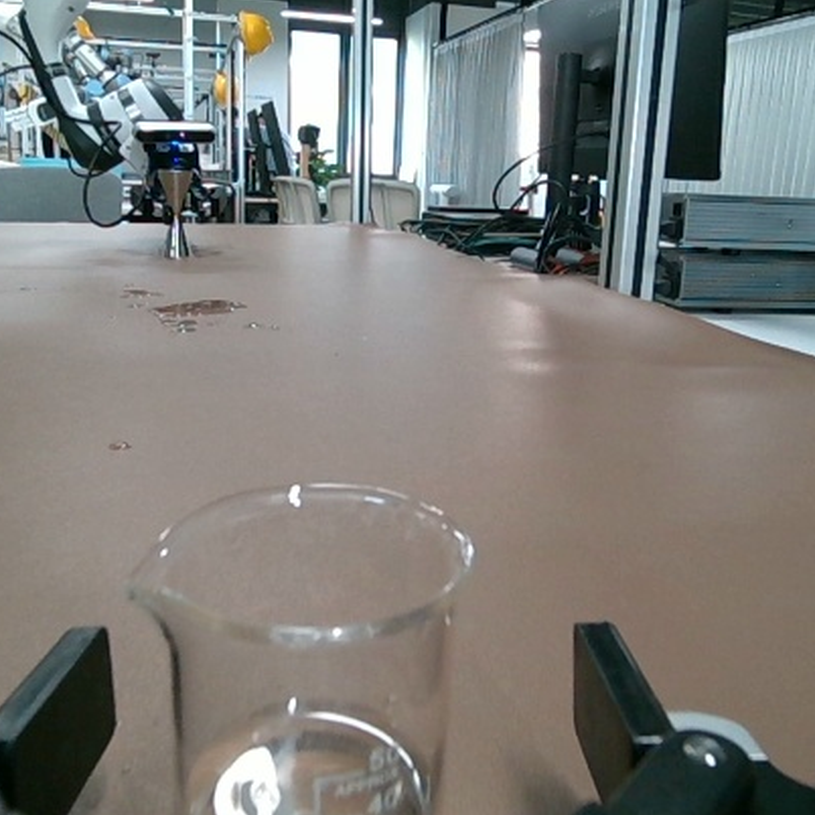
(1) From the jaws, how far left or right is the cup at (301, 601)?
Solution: It's 1.6 centimeters to the left.
